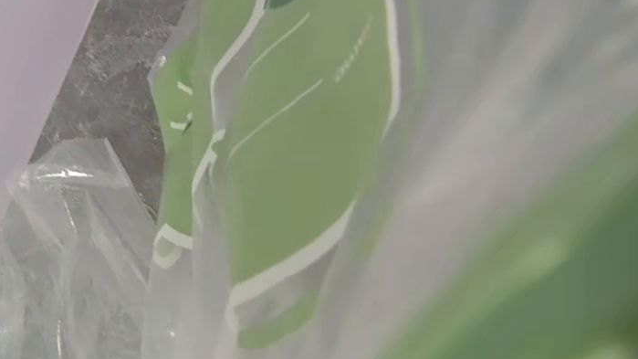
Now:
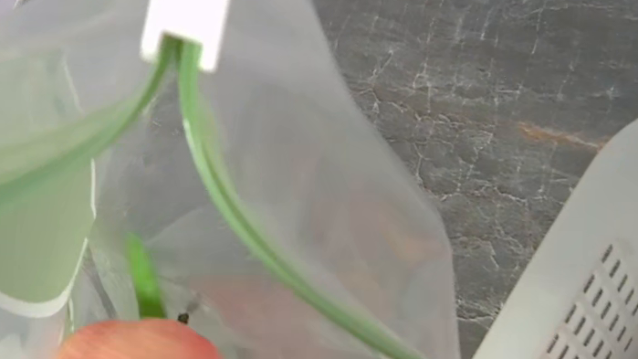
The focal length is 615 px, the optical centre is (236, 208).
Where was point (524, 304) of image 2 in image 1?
out of view
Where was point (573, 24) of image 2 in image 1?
out of view
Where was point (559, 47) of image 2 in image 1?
out of view
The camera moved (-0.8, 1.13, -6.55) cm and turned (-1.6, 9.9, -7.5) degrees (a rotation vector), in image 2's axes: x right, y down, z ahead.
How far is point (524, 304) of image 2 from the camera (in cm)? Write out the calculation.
Same point in image 1: out of view, so can't triangulate
Depth by eye ≈ 18.4 cm
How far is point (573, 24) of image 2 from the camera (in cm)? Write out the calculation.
Same point in image 1: out of view, so can't triangulate
Depth by eye ≈ 30.6 cm
